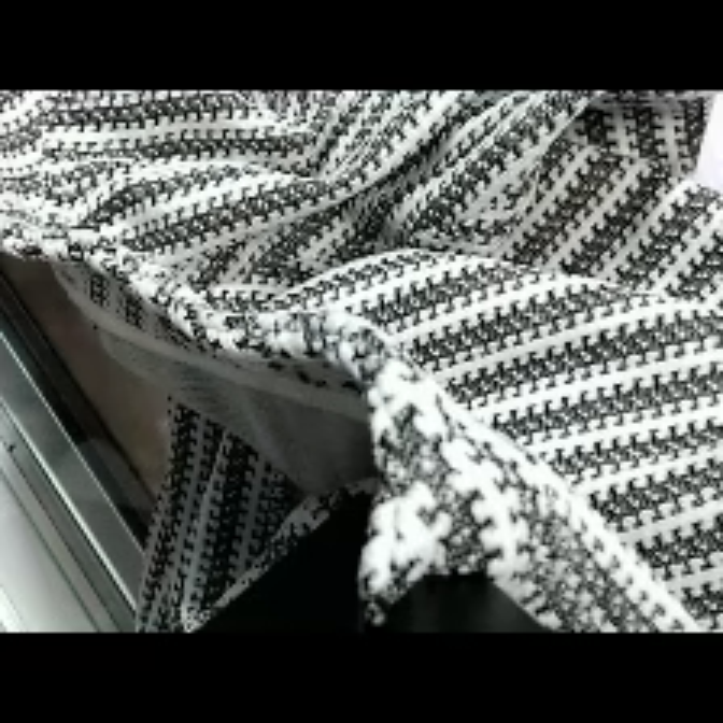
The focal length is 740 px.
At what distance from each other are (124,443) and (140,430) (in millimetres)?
14

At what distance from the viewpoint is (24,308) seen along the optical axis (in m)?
0.459

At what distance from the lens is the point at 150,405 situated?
42.0cm

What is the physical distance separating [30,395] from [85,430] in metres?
0.044

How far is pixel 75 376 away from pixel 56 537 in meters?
0.096

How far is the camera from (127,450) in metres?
0.427

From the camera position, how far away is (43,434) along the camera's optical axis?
44.1 cm

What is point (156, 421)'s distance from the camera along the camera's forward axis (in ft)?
1.371

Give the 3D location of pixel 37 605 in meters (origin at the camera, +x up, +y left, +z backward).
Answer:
(-0.119, 0.163, -0.436)

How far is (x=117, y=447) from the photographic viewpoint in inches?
16.89

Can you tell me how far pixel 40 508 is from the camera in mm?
438

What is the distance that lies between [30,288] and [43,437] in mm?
94

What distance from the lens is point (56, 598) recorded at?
1.414 ft

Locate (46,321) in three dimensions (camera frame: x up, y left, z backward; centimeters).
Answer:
(5.0, 16.4, -45.3)

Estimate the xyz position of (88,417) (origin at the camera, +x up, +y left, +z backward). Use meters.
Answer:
(-0.009, 0.133, -0.437)

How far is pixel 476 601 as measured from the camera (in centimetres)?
10.1
